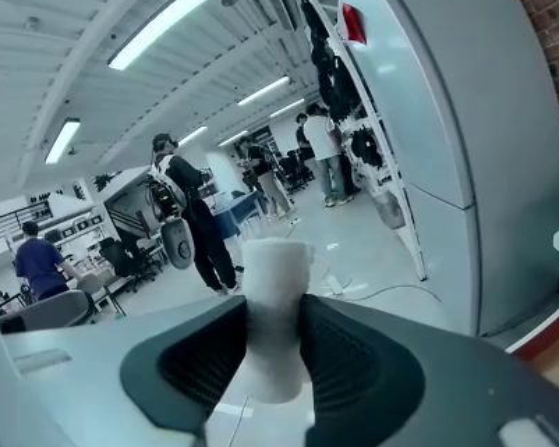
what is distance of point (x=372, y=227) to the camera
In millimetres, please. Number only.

2044

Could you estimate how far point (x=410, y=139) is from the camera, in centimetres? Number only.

66.9

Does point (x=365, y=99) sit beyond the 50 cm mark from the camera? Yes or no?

Yes

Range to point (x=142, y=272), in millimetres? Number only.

3841

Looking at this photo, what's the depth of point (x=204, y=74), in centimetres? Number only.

269.3

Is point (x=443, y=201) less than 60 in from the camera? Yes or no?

Yes

